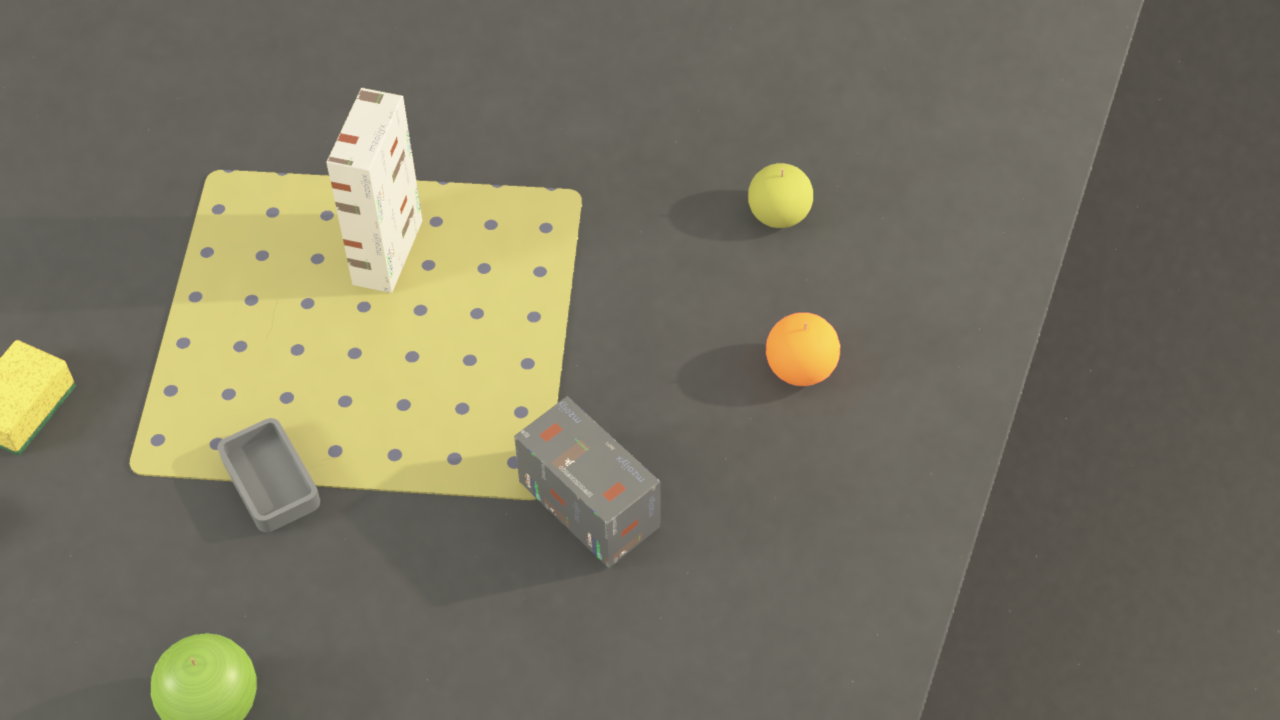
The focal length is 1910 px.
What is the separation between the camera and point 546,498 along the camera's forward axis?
65.05 inches

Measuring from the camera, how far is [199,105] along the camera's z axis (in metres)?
1.95

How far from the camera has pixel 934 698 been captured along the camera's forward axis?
246.9 cm

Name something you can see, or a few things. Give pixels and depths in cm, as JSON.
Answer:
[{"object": "sponge", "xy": [29, 393], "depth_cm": 169.5}, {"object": "tray", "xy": [269, 475], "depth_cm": 168.5}]

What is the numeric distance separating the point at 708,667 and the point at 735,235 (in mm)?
459

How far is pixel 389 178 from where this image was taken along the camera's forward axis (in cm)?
172.1

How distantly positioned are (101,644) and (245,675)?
0.521ft

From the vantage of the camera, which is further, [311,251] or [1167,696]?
[1167,696]

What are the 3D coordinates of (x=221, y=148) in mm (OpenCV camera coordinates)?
(-419, -212, 1913)

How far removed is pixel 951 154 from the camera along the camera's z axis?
190.3 centimetres

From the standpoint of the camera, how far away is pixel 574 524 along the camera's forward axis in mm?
1635

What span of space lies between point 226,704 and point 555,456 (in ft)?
1.10

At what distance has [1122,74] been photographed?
10.160 feet

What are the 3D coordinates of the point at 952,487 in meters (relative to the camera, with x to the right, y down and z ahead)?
(0.275, 0.112, 1.681)

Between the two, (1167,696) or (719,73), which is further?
(1167,696)

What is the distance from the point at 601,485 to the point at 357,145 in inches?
14.67

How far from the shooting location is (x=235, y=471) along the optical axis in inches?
65.66

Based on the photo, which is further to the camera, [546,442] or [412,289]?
[412,289]
